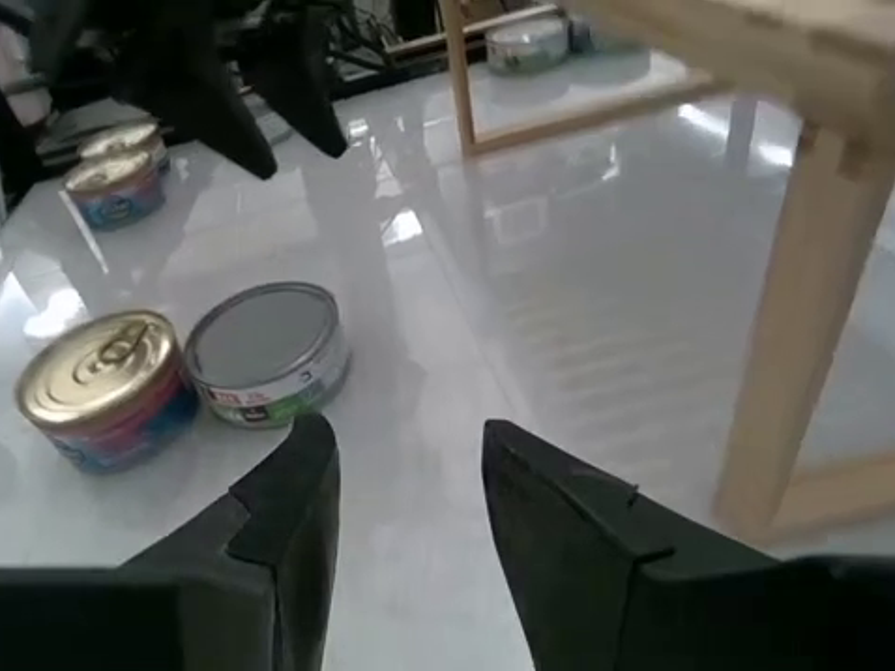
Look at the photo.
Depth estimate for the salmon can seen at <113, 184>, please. Approx. 0.532 metres
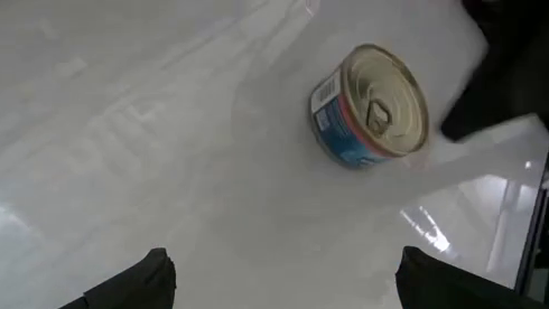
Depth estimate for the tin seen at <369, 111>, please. Approx. 0.248 metres
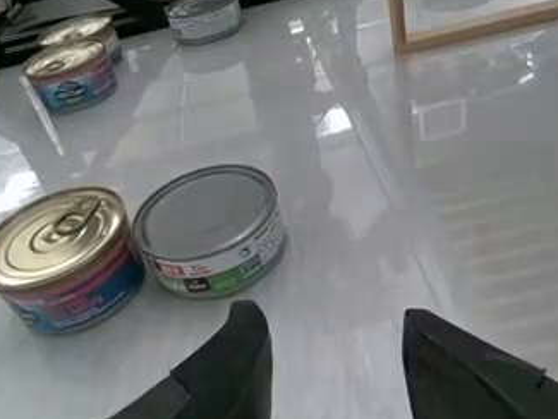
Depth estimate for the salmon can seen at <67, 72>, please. Approx. 0.527 metres
